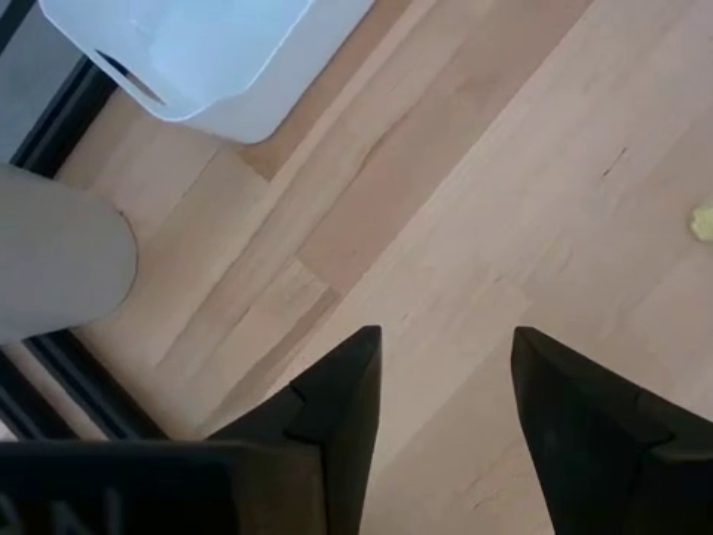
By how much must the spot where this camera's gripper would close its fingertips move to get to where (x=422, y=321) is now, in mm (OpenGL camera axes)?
(23, -15, -204)

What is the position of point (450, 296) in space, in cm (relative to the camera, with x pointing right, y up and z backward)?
(6.1, -1.9, -30.7)

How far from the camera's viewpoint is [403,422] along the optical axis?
1.029 feet

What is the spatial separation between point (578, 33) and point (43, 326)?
386 millimetres

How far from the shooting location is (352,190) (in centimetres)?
32.7

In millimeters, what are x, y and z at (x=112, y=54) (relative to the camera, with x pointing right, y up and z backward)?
(-153, 135, -319)

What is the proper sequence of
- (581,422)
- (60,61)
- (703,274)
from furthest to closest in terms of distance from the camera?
(60,61) > (703,274) > (581,422)

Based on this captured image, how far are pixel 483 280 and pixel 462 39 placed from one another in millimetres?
157

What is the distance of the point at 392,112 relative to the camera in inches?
12.59

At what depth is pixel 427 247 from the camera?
31.1cm

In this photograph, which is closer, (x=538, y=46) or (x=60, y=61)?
(x=538, y=46)

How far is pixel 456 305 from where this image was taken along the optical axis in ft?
1.001

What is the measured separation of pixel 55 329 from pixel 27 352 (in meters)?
0.076

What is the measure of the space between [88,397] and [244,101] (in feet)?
0.791

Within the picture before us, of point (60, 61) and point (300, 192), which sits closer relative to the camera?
point (300, 192)

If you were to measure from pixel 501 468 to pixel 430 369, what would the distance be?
77mm

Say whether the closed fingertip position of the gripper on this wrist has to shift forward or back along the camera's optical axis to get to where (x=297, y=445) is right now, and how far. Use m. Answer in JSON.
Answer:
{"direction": "back", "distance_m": 0.048}

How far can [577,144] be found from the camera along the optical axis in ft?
0.938

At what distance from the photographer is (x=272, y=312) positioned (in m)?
0.341

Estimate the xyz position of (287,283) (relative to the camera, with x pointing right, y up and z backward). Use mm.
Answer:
(-47, -11, -339)

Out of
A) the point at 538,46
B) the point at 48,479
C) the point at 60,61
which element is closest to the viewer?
the point at 48,479

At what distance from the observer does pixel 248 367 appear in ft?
1.134

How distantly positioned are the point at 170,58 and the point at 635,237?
13.62 inches

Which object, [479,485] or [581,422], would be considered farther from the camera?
[479,485]

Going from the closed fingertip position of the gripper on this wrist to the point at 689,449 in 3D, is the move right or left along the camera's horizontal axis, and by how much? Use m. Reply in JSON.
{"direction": "right", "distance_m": 0.019}

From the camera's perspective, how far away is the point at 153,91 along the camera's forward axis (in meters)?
0.320

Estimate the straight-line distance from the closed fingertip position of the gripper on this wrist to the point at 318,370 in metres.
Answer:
0.036
